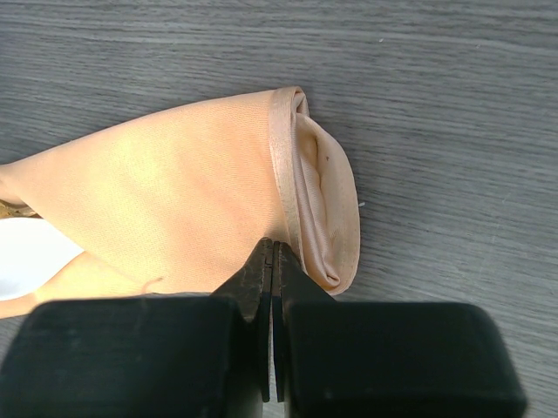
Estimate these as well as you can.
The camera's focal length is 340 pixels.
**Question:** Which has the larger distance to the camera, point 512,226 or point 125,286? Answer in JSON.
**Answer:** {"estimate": "point 125,286"}

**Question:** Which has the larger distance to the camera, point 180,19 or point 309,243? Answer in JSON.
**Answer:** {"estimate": "point 180,19"}

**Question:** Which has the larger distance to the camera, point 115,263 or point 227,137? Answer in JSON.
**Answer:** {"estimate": "point 115,263"}

